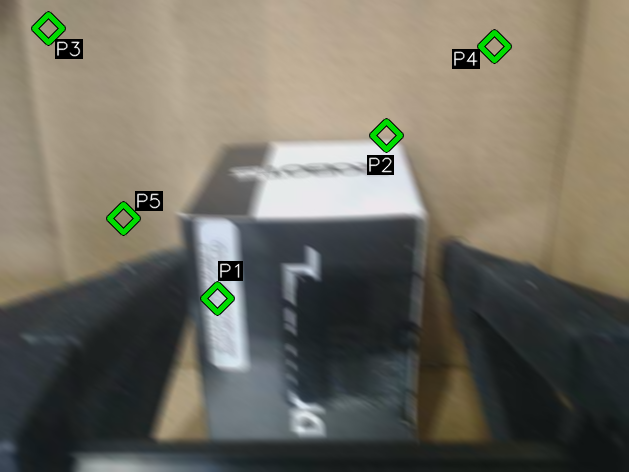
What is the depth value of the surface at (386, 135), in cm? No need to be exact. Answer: 17 cm.
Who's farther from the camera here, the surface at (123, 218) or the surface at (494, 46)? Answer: The surface at (123, 218).
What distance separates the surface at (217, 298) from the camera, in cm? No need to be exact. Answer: 13 cm.
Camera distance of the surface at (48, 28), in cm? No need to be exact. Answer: 16 cm.
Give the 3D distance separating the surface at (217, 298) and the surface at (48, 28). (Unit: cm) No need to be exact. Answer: 8 cm.
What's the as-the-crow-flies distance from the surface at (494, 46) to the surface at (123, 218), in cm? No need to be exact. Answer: 11 cm.
